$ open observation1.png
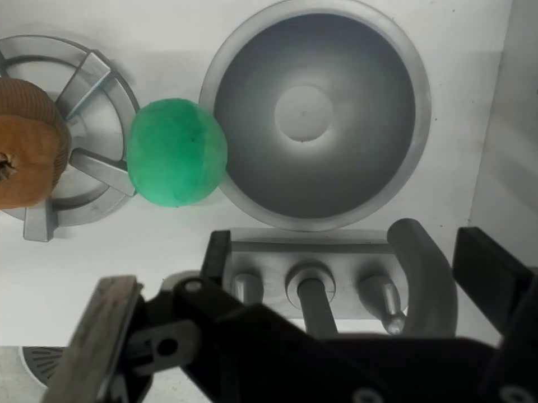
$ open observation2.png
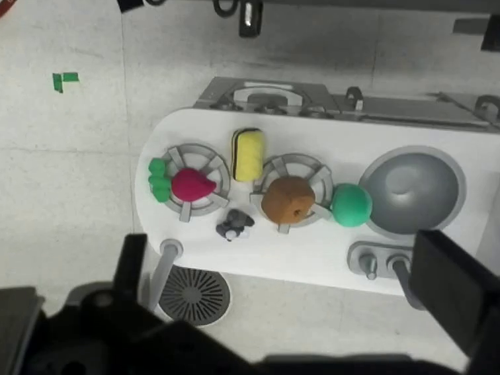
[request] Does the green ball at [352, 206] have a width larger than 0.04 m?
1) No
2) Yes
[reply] 2
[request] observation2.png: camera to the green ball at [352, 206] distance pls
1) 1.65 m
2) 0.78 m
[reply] 2
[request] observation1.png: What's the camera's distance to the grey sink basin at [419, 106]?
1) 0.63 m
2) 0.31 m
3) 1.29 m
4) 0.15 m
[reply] 2
